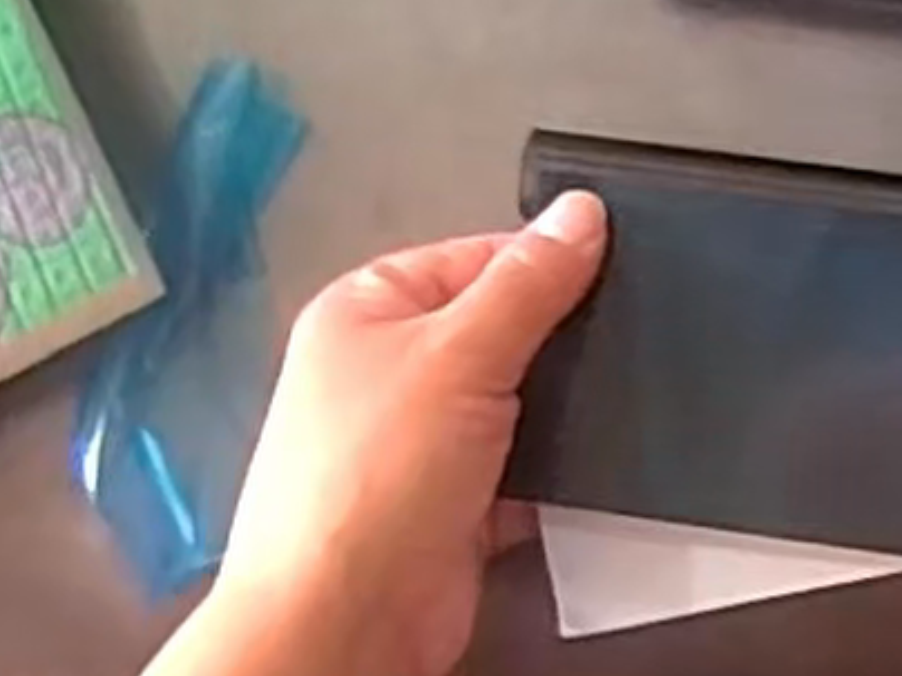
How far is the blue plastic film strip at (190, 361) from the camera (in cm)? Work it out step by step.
Opposite edges: (265, 71), (127, 565)
Actual size ≈ 13.3 cm
Size in pixels = sqrt((265 - 127)^2 + (565 - 71)^2) = 513 px
Focal length ≈ 1680 px
Depth = focal length * actual size / size in pixels = 1680 * 13.3 / 513 = 43.6 cm
